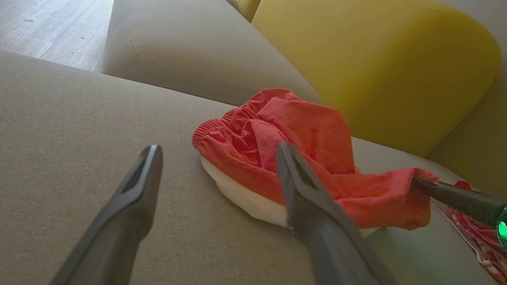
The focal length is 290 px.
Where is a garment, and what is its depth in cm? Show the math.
Location: (236, 140)
Opposite edges: (214, 119), (429, 206)
Size in pixels = sqrt((429 - 214)^2 + (206 - 119)^2) = 232 px
Physical size: about 22.5 cm
Distance = focal length * physical size / size in pixels = 290 * 22.5 / 232 = 28.1 cm
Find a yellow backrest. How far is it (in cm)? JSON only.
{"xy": [396, 57], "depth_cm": 67.7}
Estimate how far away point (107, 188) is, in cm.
22.8
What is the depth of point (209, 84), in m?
0.629
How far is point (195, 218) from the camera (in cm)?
23.5
